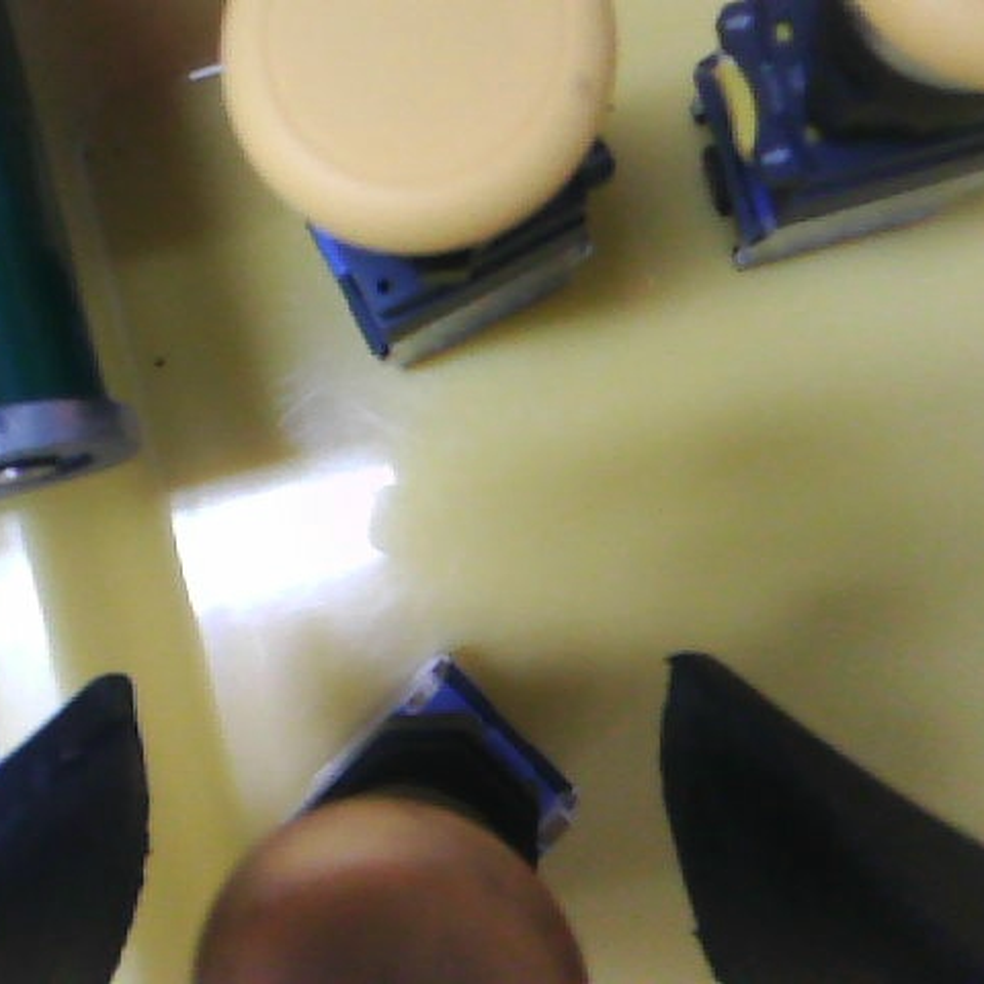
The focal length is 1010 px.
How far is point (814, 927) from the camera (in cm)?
7.9
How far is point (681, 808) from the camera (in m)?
0.11
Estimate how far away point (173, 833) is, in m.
0.16
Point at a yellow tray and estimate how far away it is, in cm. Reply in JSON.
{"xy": [784, 470], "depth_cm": 16.8}
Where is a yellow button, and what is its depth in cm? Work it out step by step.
Location: (415, 124)
Edges: (234, 127), (597, 127)
Span in pixels = 597 - 234 = 363 px
Real span ≈ 3.6 cm
Distance from the camera = focal length * real span / span in pixels = 1010 * 3.6 / 363 = 10.0 cm
